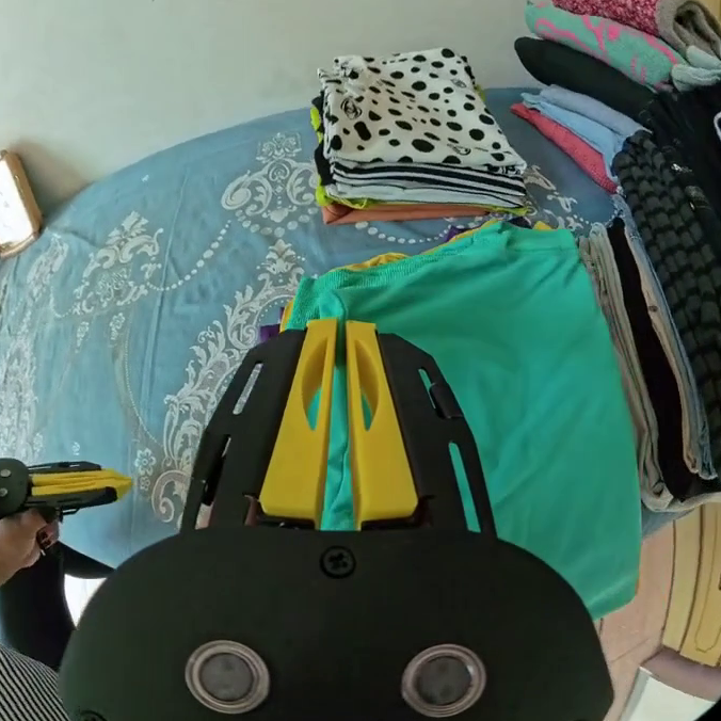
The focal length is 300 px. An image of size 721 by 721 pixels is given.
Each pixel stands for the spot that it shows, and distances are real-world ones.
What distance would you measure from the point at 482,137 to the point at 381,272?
483 mm

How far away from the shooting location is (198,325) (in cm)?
61.7

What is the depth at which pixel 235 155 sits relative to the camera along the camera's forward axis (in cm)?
84.9

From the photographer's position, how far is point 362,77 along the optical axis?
53.9cm

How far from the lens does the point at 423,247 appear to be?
0.631 m

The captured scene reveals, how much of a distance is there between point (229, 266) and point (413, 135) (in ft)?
1.708

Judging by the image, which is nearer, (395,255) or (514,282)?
(514,282)

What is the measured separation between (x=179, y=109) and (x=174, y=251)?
0.751m

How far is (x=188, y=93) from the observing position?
75.9 centimetres

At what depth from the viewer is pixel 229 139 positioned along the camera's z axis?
2.936ft

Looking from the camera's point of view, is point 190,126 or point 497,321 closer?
point 497,321

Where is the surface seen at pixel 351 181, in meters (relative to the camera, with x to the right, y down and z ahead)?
(-0.015, -0.355, 0.531)

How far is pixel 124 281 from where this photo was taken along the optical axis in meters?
0.699

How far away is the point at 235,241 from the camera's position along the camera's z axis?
697mm

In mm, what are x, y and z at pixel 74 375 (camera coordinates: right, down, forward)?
(-801, 64, 605)

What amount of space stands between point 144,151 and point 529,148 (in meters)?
1.594

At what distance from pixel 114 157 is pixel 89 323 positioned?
952 millimetres

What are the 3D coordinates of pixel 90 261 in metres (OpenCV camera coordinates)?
(-0.963, -0.331, 0.757)

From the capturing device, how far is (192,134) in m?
0.941

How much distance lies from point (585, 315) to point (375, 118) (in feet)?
1.800

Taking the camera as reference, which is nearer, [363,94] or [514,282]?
[514,282]

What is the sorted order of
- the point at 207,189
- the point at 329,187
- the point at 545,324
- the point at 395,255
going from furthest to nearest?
the point at 207,189, the point at 329,187, the point at 395,255, the point at 545,324

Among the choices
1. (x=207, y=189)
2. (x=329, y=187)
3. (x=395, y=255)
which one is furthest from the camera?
(x=207, y=189)
